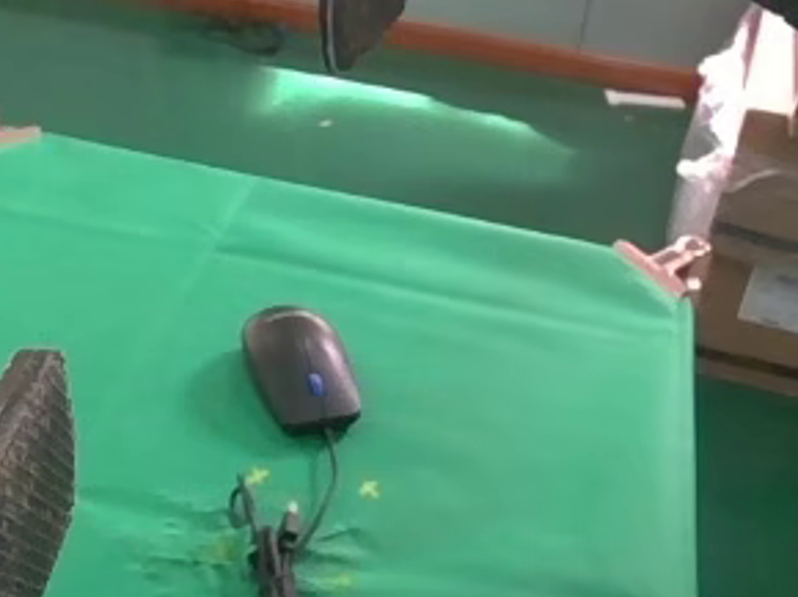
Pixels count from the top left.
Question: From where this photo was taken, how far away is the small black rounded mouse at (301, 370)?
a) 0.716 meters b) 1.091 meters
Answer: a

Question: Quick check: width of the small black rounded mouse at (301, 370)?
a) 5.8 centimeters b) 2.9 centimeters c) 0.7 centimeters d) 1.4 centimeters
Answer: a

